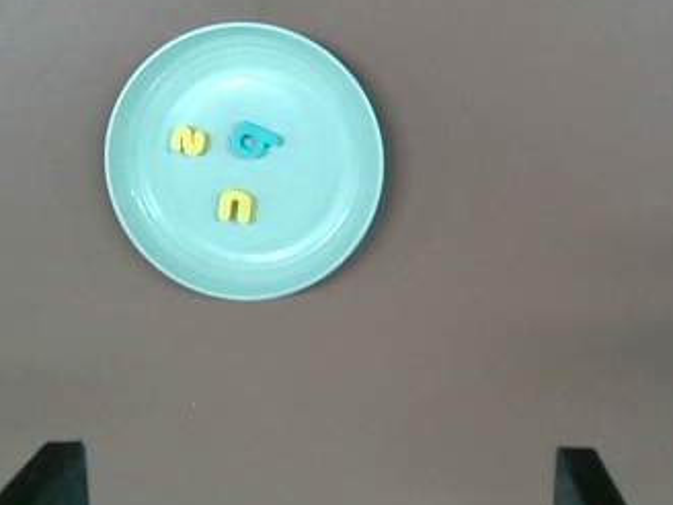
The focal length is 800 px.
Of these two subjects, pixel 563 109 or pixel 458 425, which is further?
pixel 458 425

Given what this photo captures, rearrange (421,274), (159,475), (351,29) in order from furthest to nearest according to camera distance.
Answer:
(159,475) → (421,274) → (351,29)

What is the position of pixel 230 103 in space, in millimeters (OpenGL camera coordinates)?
(-76, 109, -576)

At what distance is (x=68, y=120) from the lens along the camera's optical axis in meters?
0.594

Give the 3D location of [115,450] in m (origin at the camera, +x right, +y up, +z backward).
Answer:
(-0.173, -0.154, -0.652)

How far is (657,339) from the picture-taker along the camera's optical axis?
0.603 meters

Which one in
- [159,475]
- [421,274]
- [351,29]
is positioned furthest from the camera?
[159,475]

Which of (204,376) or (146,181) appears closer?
(146,181)

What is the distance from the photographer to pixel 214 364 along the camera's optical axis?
0.631 m

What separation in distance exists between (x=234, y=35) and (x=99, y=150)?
0.449ft

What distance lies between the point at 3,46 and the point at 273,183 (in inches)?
8.80

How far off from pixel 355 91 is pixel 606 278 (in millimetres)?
236

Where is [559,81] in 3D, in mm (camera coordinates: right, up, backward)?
(163, 125, -563)

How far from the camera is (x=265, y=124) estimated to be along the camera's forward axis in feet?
1.898

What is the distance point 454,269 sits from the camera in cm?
60.1

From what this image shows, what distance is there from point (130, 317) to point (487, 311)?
0.897 ft

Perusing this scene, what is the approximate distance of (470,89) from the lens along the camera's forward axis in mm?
569

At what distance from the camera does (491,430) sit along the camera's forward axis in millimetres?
628

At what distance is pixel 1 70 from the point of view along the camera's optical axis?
1.931 ft

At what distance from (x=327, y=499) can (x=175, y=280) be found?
0.215m

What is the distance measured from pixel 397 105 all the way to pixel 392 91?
0.011m

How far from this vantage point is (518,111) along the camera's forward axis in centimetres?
57.0
